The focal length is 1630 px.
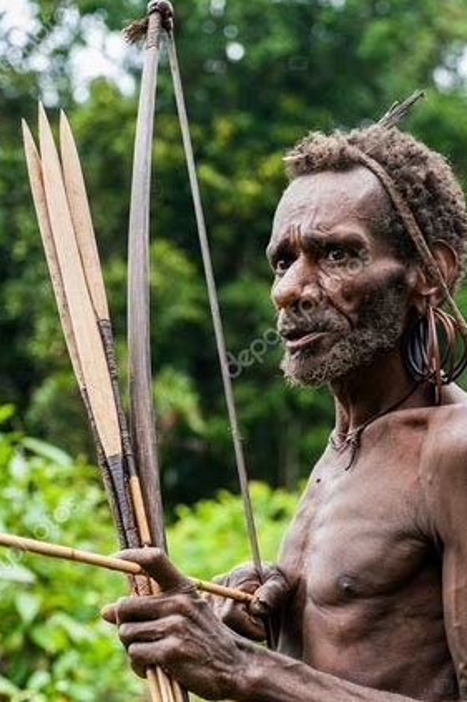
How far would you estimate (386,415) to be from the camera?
2.44m

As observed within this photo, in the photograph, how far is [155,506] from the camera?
2212 mm

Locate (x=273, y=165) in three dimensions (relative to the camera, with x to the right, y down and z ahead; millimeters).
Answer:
(481, -2235, 19645)

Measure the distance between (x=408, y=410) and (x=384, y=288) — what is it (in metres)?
0.19

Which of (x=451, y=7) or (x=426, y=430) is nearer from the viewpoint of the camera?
(x=426, y=430)

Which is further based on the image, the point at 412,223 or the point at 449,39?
the point at 449,39

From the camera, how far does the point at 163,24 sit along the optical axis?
8.38ft

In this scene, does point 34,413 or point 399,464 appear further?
point 34,413

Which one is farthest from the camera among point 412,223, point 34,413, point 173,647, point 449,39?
point 449,39

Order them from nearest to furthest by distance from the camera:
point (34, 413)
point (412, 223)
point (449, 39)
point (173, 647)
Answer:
point (173, 647) → point (412, 223) → point (34, 413) → point (449, 39)

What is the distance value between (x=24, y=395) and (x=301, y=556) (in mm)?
17375

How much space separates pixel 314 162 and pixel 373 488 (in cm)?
50

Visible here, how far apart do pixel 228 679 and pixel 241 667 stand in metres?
0.03

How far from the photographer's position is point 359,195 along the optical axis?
7.87 feet

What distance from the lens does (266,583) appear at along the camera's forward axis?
7.99 ft

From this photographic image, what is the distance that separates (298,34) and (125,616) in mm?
19521

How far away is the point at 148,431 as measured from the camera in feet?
7.37

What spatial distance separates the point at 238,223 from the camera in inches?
779

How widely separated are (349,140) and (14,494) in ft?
8.11

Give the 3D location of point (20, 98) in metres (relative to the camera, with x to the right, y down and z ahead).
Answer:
(-2.56, -3.02, 19.58)

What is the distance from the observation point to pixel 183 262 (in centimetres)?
1872

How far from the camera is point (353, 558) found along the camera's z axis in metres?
2.32

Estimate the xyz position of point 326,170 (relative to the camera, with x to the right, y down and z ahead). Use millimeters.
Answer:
(141, -272, 2461)
